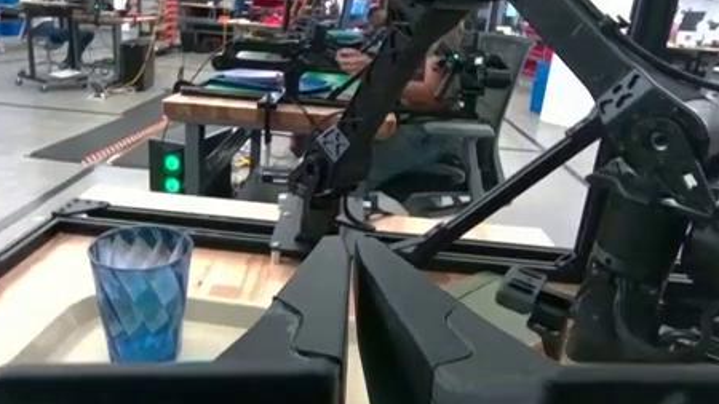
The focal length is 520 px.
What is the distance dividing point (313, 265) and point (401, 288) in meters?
0.017

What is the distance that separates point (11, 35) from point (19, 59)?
0.271 m

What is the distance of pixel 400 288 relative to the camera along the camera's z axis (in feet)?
0.269

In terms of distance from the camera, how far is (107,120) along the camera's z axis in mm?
4166

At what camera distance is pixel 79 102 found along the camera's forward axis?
4.652 meters

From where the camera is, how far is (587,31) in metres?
0.445

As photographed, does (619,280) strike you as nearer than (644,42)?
Yes

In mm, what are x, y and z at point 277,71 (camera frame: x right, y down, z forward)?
(-304, -479, 1851)

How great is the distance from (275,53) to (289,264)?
4.265ft

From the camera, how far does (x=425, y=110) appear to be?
170.9 centimetres

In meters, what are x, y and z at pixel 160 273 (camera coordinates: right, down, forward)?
(-0.169, 0.061, 0.429)

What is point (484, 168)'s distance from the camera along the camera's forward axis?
180.6 cm

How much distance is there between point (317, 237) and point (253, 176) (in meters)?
2.053

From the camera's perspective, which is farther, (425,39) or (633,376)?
(425,39)

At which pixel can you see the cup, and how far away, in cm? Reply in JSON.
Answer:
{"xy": [139, 288], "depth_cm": 42.4}

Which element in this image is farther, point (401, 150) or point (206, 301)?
point (401, 150)

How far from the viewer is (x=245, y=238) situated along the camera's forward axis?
0.704m

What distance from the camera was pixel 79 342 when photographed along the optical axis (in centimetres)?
48.6
